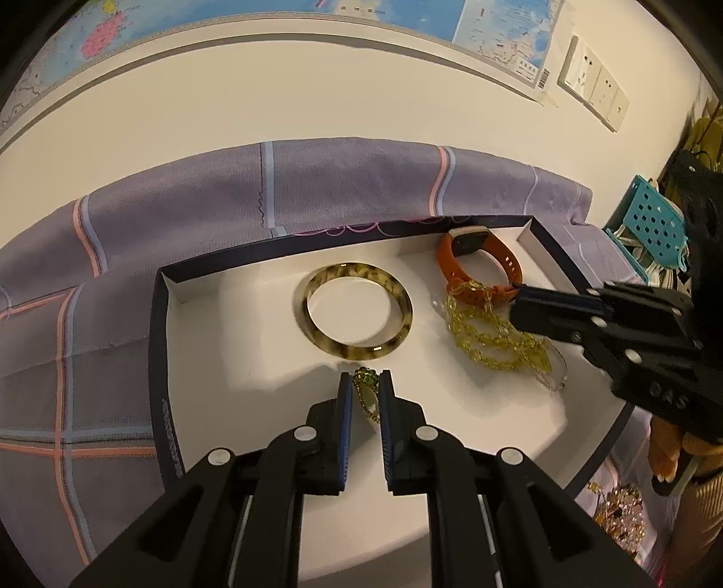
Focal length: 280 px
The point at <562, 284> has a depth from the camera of 8.0in.
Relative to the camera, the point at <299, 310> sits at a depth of 5.9in.
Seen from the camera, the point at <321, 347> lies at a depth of 5.4in.
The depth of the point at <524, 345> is 6.3in.
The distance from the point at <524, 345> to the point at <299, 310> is 5.6in.
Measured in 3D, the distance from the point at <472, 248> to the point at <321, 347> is 5.4in.
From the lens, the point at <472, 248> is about 7.8in away.
